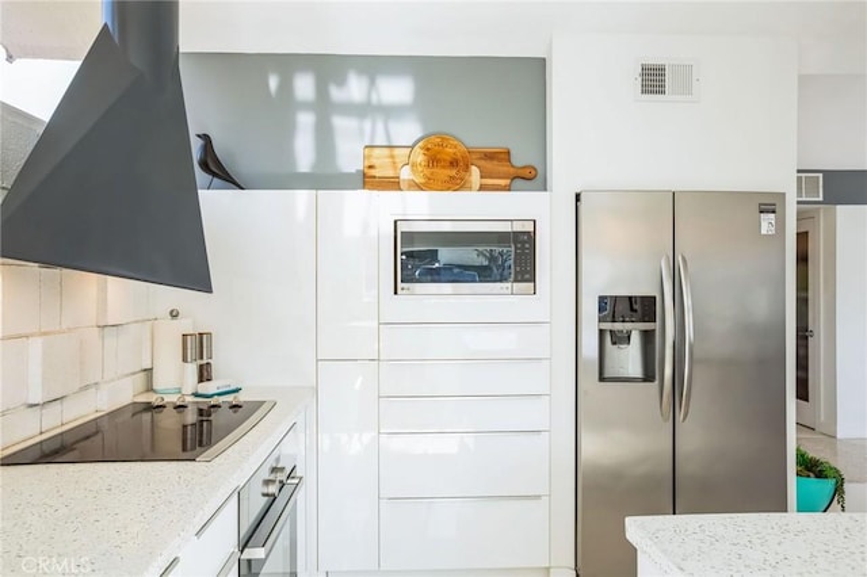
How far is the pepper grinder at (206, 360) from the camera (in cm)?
231.4
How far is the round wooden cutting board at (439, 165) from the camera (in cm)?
277.5
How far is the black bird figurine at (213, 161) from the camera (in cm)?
259.4
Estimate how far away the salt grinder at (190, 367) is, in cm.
224.4
